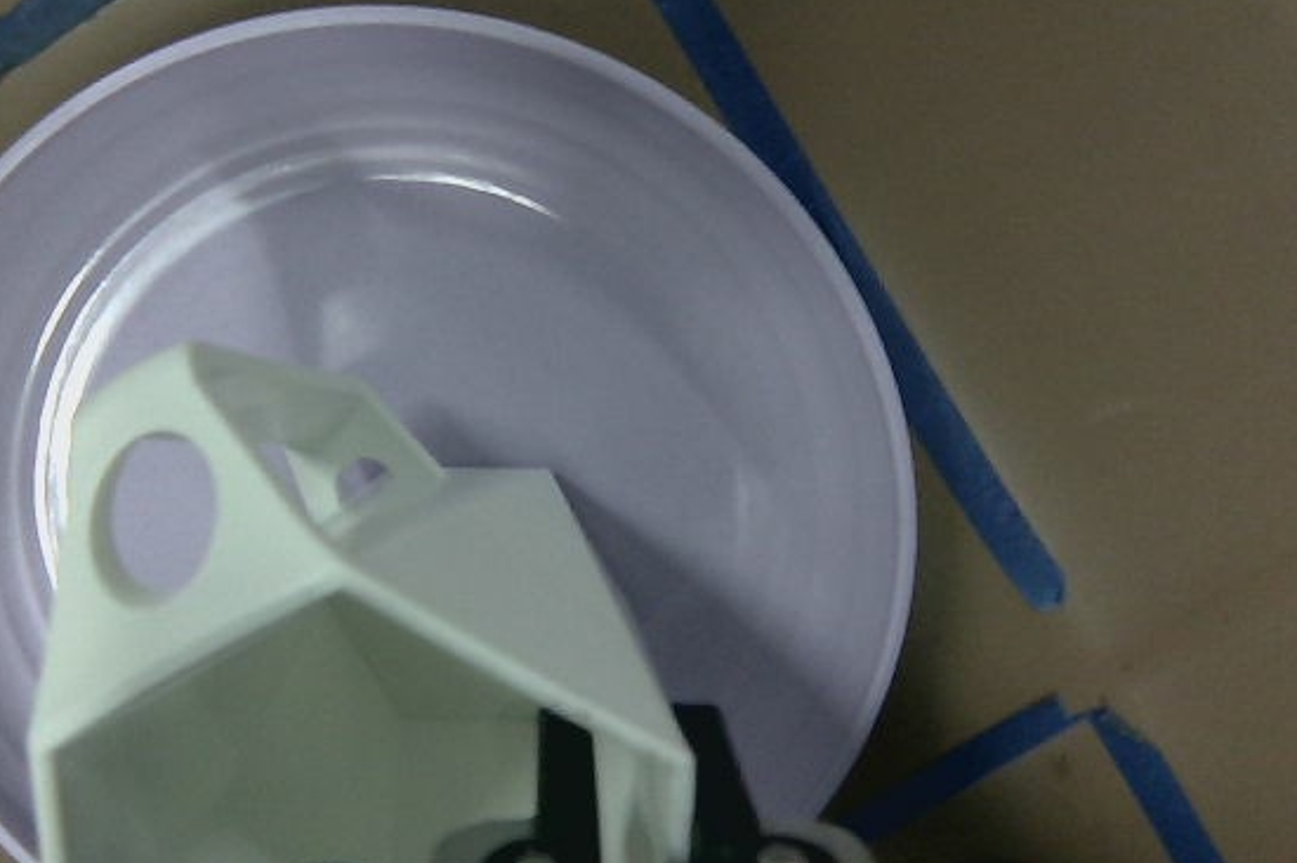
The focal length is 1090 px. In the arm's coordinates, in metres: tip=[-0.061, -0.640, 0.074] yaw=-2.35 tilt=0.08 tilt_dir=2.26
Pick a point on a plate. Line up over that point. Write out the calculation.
Plate: at (458, 211)
Spot straight below the gripper: (640, 761)
Error right in the image ≈ -0.032 m
Error up in the image ≈ 0.077 m
Image right, in the arm's axes = (cos(yaw), sin(yaw)) = (cos(-2.35), sin(-2.35)) = (-0.703, -0.711)
Image up, in the arm's axes = (-sin(yaw), cos(yaw)) = (0.711, -0.703)
Move = error right × image right + error up × image up = -0.032 × (-0.703, -0.711) + 0.077 × (0.711, -0.703) = (0.077, -0.031) m
Target = tip + move = (-0.061, -0.640) + (0.077, -0.031) = (0.016, -0.671) m
Distance to move = √(0.077² + (-0.031)²) = 0.083 m
Lined up to begin with (within 0.02 m)? 0.083 ≥ 0.02, so no
